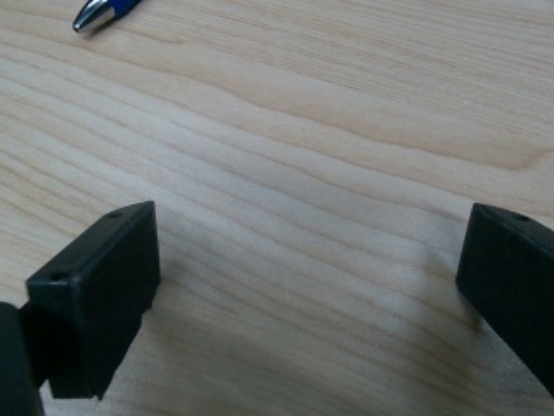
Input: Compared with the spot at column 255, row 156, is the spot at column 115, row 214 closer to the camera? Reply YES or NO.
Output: YES
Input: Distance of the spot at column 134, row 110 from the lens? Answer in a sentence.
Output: The spot at column 134, row 110 sits about 12.9cm away.
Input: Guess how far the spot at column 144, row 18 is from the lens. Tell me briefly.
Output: 15.1cm, roughly.
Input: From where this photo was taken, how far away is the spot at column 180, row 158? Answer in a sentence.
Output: I'd say 12.0cm.
